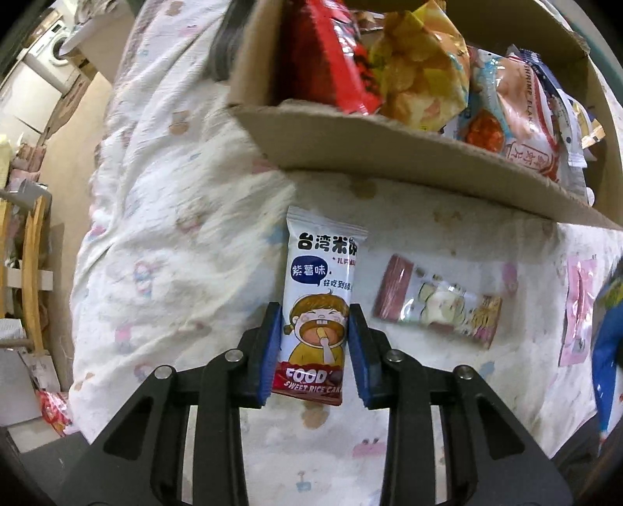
Question: Which is nearer to us in this shot, the cardboard box @ (389, 152) or the white sweet rice cake packet @ (319, 304)?
Answer: The cardboard box.

Question: Find the depth of the surface at (226, 162).
Answer: About 5.3 in from the camera.

Question: Checking: how far is the white sweet rice cake packet @ (319, 304) from the cardboard box @ (389, 152)?
Answer: About 2.8 in apart.

Question: How do the surface at (421, 259) and the surface at (402, 133) compare, which is closer to the camera?
Answer: That would be the surface at (402, 133).

Question: Less than 3 in from the camera: is that where the surface at (168, 313) is? Yes or no?
Answer: No

